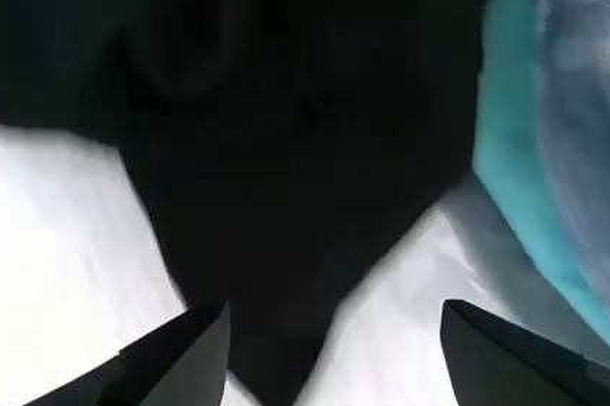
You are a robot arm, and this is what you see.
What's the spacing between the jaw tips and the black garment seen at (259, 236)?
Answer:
I estimate 4.1 inches.
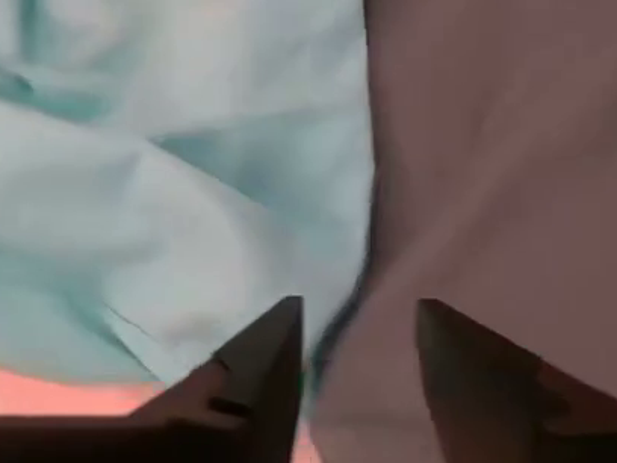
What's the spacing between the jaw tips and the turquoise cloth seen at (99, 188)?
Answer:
I estimate 6.7 inches.
